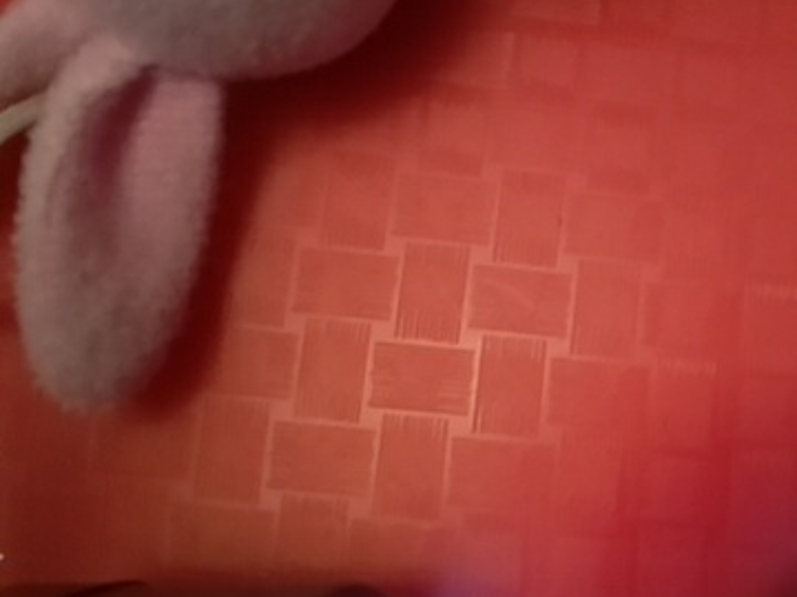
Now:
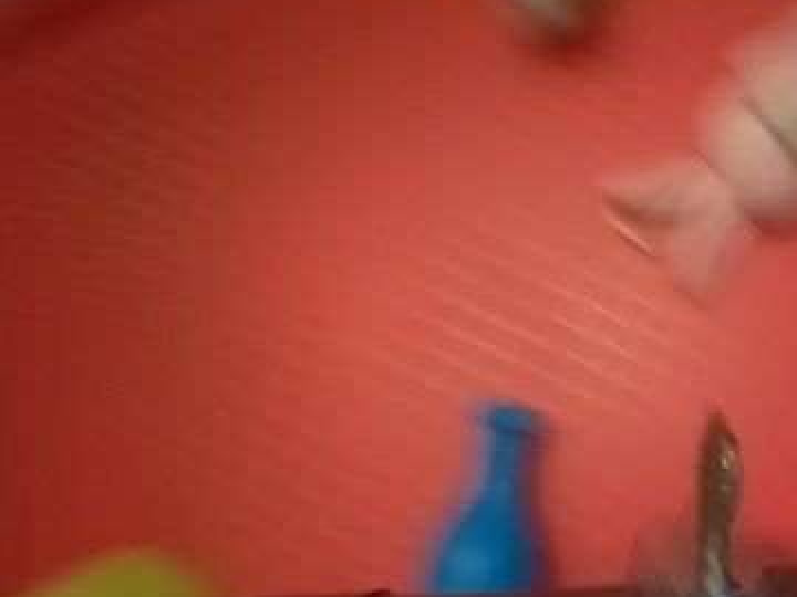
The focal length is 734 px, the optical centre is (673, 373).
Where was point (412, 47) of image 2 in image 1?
out of view
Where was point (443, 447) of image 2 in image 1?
out of view
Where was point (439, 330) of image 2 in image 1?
out of view
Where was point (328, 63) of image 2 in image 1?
out of view
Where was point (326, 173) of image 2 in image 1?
out of view
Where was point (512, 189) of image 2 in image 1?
out of view
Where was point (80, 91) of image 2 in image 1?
out of view
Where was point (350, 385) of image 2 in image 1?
out of view
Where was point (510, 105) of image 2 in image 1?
out of view
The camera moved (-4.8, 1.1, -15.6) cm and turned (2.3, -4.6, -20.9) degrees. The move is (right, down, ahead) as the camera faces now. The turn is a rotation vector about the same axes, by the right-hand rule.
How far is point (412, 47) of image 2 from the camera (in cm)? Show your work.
In image 1: out of view, so can't triangulate
Depth ≈ 22.9 cm
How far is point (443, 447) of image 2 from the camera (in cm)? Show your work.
In image 1: out of view, so can't triangulate
Depth ≈ 21.7 cm
